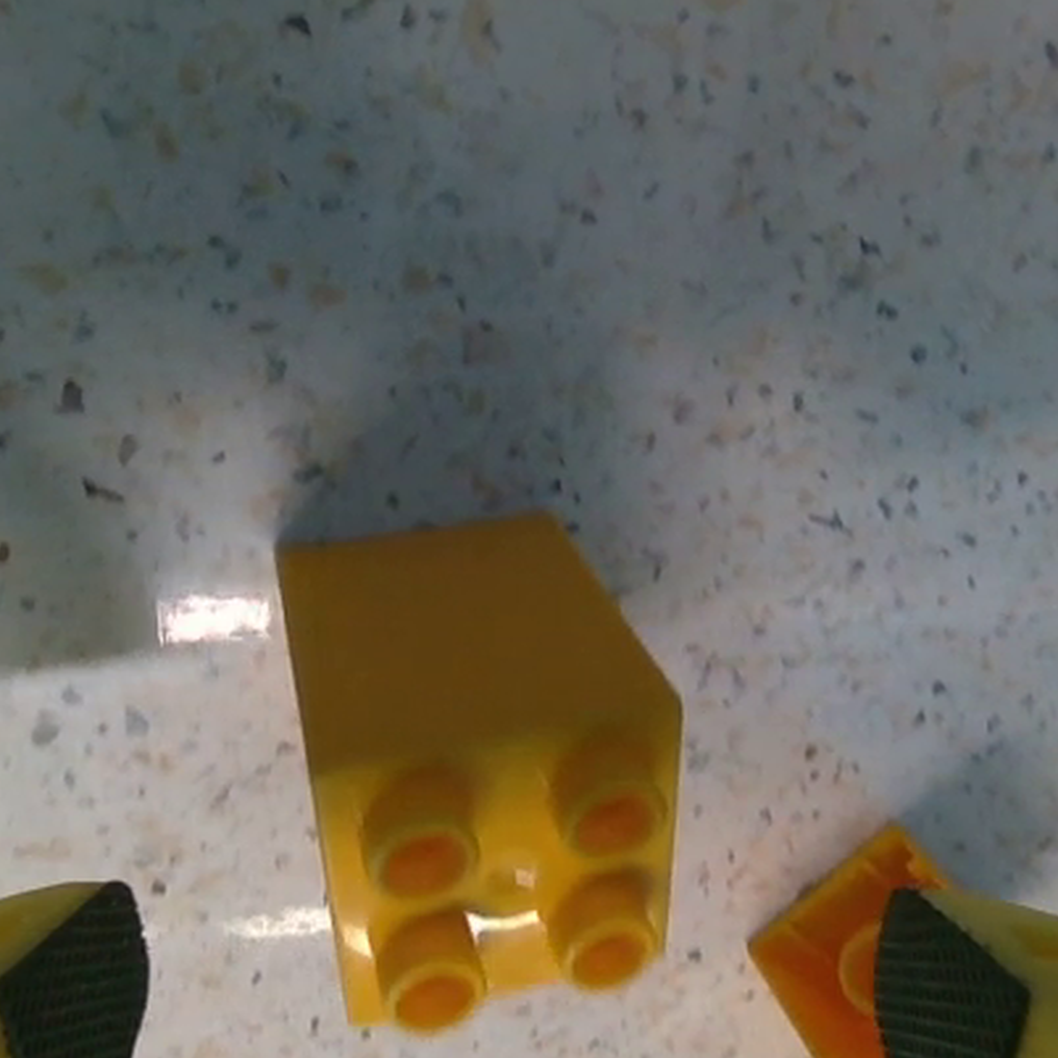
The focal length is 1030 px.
> What's your best estimate of how long the square yellow brick at 490,764 is?
Options: 16 mm | 27 mm | 48 mm
48 mm
> Edge to edge, how wide is the square yellow brick at 490,764?
Options: 65 mm | 31 mm
31 mm
> How much distance separates the camera from the square yellow brick at 490,764?
Options: 83 mm | 18 mm | 38 mm
83 mm
